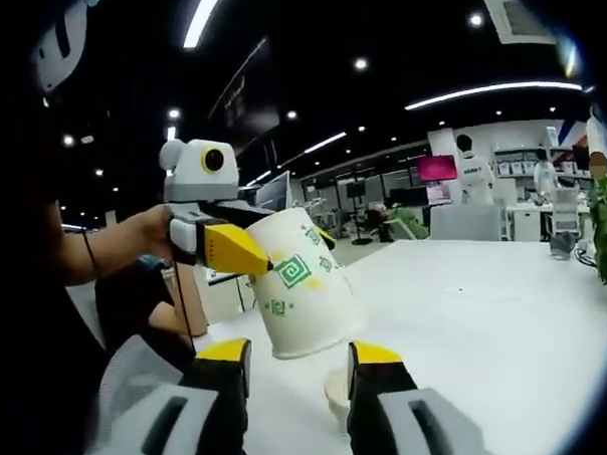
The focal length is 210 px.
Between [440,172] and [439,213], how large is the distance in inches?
74.57

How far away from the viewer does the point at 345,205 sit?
5490 mm

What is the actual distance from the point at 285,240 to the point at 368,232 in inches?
196.47

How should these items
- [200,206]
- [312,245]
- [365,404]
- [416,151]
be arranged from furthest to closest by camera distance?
[416,151] → [200,206] → [312,245] → [365,404]

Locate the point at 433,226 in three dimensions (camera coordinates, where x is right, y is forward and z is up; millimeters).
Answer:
(755, 1062, 14)

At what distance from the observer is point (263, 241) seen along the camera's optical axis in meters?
0.127

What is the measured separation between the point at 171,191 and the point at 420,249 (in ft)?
3.379

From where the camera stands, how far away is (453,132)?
3.519 m

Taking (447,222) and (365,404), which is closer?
(365,404)

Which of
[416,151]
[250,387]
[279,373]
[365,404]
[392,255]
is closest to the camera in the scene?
[365,404]

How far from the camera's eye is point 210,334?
472 millimetres

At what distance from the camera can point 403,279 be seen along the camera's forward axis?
2.052 ft

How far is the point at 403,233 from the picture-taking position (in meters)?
1.869

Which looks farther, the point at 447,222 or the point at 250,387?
the point at 447,222

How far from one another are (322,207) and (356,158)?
1.644 meters

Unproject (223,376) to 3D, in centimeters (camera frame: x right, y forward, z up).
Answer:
(-3.1, 6.3, -5.8)

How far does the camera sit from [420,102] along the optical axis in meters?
2.704

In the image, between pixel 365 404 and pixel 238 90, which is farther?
pixel 238 90

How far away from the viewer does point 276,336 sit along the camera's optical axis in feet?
0.394

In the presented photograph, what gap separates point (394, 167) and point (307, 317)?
218.63 inches

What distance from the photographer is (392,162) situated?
492.0 cm

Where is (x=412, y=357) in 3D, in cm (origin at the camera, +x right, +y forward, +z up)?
(19.3, 28.2, -22.3)

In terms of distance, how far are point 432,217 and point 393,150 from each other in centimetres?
450.7
